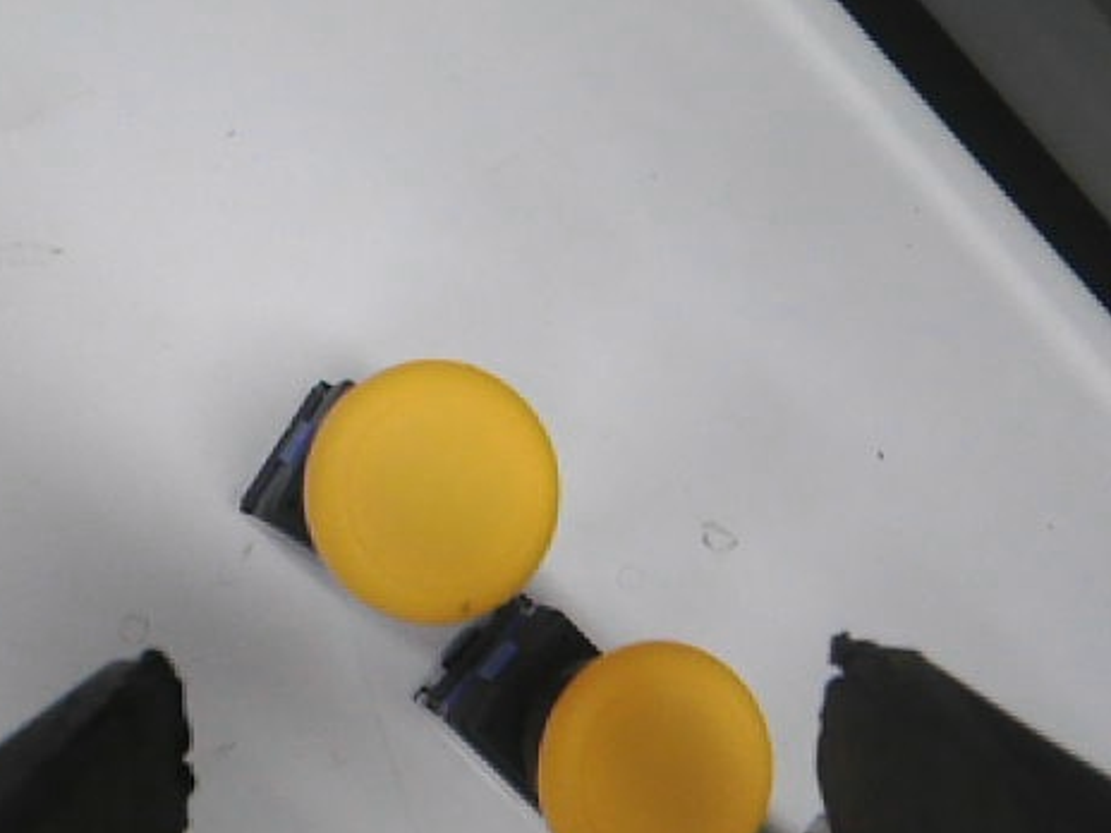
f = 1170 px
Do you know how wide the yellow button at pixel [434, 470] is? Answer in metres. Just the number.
0.038
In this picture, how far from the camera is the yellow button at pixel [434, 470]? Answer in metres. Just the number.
0.172
